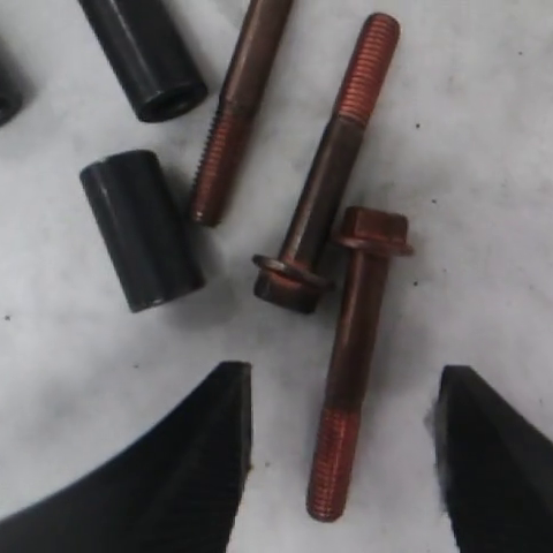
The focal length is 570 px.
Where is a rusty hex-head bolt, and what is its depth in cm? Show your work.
Location: (376, 235)
Opposite edges: (345, 506), (377, 211)
Size in the image = √((377 − 345)² + (506 − 211)²) = 297 px
True size ≈ 7.0 cm
Depth = focal length × true size ÷ size in the image = 570 × 7.0 ÷ 297 = 13.4 cm
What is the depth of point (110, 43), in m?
0.122
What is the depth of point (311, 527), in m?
0.138
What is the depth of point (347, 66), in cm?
14.0
